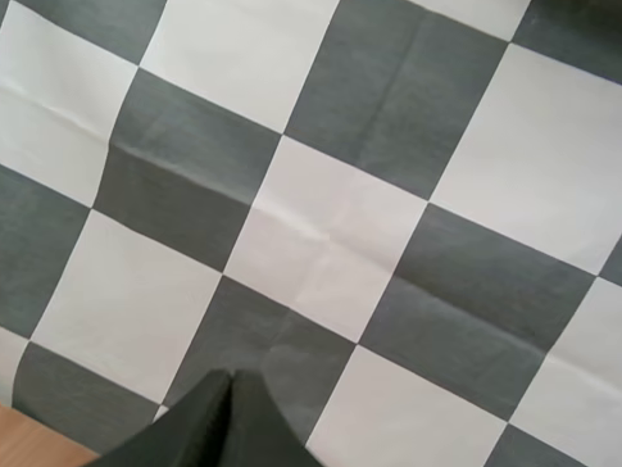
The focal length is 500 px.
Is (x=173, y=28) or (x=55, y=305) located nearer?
(x=173, y=28)

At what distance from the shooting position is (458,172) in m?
0.350

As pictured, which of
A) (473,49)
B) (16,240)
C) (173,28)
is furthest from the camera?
(16,240)

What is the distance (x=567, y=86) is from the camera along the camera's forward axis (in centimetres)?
33.0

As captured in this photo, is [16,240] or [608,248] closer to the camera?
[608,248]

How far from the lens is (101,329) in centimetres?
43.5

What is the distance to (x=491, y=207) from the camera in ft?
1.144

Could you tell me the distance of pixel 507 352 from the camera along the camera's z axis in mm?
362

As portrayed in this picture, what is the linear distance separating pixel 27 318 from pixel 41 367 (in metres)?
0.050

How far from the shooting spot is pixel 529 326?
0.356 m

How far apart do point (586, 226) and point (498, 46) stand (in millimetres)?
133

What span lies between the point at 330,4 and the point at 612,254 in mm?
255

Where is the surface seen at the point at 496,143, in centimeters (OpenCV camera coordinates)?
(12.6, -6.1, 34.3)

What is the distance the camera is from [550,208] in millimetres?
342

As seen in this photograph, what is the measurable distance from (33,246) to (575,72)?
0.444 metres

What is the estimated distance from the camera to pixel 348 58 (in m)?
0.350

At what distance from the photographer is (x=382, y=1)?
0.341 metres

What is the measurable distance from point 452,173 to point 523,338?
0.129 metres

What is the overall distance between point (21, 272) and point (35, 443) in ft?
0.521

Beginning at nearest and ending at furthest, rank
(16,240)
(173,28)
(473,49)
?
(473,49) < (173,28) < (16,240)

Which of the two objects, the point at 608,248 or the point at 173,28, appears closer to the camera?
the point at 608,248

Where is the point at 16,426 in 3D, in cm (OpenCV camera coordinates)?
(-27.6, 18.1, 44.4)

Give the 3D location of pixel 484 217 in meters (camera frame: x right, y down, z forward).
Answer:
(0.120, -0.011, 0.351)
